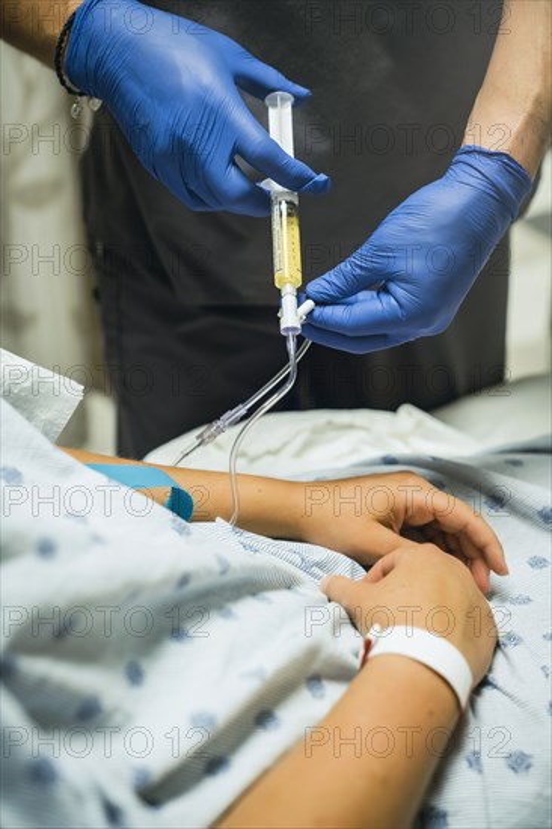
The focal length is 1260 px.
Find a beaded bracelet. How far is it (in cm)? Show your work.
Position in the image: (62, 73)
Edge pixels: (64, 23), (80, 113)
Apparent span = sqrt((80 - 64)^2 + (113 - 23)^2) = 91 px
Actual span: about 7.1 cm
Depth = focal length * actual span / apparent span = 1260 * 7.1 / 91 = 98.3 cm
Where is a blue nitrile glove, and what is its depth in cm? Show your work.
Position in the image: (421, 258)
Edge pixels: (322, 342), (518, 165)
Apparent span = sqrt((518 - 322)^2 + (342 - 165)^2) = 264 px
Actual span: about 17.9 cm
Depth = focal length * actual span / apparent span = 1260 * 17.9 / 264 = 85.4 cm
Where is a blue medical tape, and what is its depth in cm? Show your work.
Position in the image: (148, 483)
Edge pixels: (89, 463), (192, 504)
Apparent span = sqrt((192 - 89)^2 + (504 - 463)^2) = 111 px
Actual span: about 6.6 cm
Depth = focal length * actual span / apparent span = 1260 * 6.6 / 111 = 74.9 cm
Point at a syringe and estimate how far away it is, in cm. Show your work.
Position in the image: (284, 219)
Edge pixels: (278, 92), (290, 333)
Apparent span = sqrt((290 - 278)^2 + (333 - 92)^2) = 241 px
Actual span: about 16.1 cm
Depth = focal length * actual span / apparent span = 1260 * 16.1 / 241 = 84.2 cm
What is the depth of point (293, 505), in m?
0.819
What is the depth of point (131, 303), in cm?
111.9
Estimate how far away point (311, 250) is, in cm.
103.4
